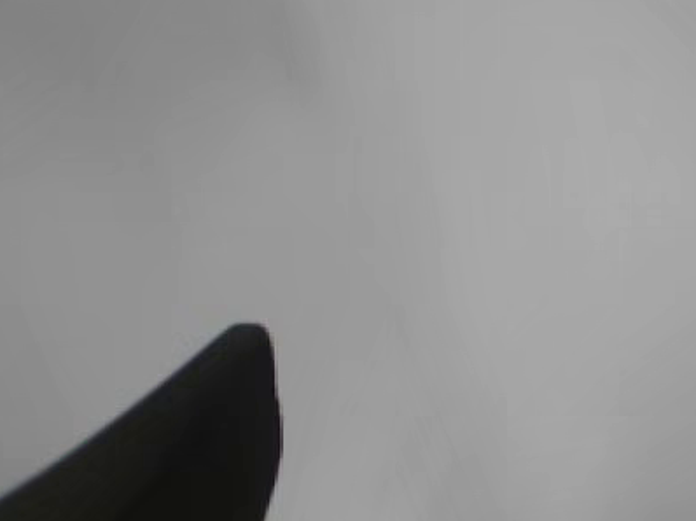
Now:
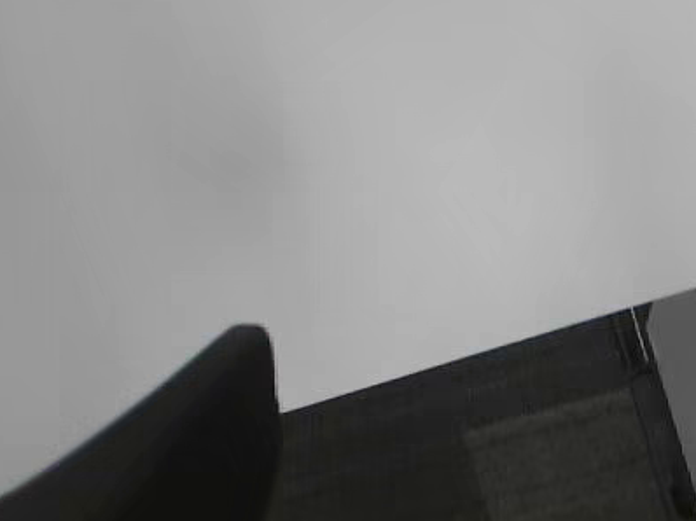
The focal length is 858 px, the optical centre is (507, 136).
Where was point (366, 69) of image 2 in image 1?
[455, 368]
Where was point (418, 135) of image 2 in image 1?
[500, 421]
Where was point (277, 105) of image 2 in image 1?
[379, 393]
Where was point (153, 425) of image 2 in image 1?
on the gripper
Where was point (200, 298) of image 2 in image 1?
out of view
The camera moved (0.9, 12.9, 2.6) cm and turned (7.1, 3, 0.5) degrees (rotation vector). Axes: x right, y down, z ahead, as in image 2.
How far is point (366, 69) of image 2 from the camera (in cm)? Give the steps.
Match in image 1: (455, 368)
Lens distortion: small
With the camera's turn undone = (455, 368) rotated by (-7.1, -3, -0.5) degrees = (409, 489)
Disparity in y = 489 - 69 = 420 px
Pixels from centre = 489 - 136 = 353 px
Depth = (focal length * move down - pixels from centre * move ahead) / disparity = (858 * 12.9 - 353 * 2.6) / 420 = (11068.2 - 917.8) / 420 = 10150.4 / 420 = 24.2 cm
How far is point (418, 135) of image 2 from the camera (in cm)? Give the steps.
Match in image 1: (500, 421)
Lens distortion: small
With the camera's turn undone = (500, 421) rotated by (-7.1, -3, -0.5) degrees = (457, 546)
Disparity in y = 546 - 135 = 411 px
Pixels from centre = 546 - 136 = 410 px
Depth = (focal length * move down - pixels from centre * move ahead) / disparity = (858 * 12.9 - 410 * 2.6) / 411 = (11068.2 - 1066) / 411 = 10002.2 / 411 = 24.3 cm
